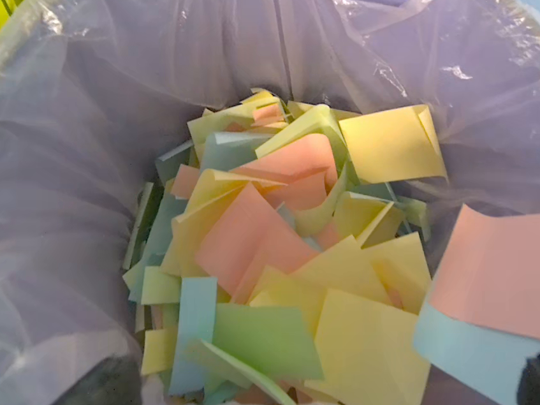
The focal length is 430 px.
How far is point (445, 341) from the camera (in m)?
0.185
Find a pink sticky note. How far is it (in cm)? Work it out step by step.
Pixel: (515, 281)
Edges: (505, 331), (526, 215)
Apparent size = √((526 - 505)² + (331 - 215)²) = 118 px
Physical size ≈ 4.9 cm
Distance = focal length × physical size / apparent size = 430 × 4.9 / 118 = 17.9 cm
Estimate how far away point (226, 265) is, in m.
0.245
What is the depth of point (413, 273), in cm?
25.1
